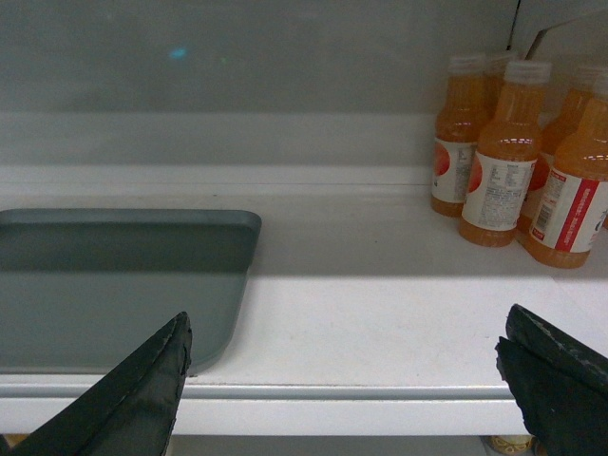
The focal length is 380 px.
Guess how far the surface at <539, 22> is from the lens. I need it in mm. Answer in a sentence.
The surface at <539, 22> appears at a camera distance of 418 millimetres.
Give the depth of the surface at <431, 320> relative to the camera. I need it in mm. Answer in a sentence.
From the viewpoint of this photo, the surface at <431, 320> is 337 millimetres away.
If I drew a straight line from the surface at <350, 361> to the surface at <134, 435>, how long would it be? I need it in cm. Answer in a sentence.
The real-world distance between the surface at <350, 361> and the surface at <134, 435> is approximately 24.1 centimetres.
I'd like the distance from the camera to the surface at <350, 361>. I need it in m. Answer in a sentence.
Along the camera's viewing axis, the surface at <350, 361> is 0.296 metres out.
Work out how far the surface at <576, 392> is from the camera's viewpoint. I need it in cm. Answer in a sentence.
The range from the camera to the surface at <576, 392> is 7.5 centimetres.
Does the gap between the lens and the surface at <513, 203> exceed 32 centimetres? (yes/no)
yes
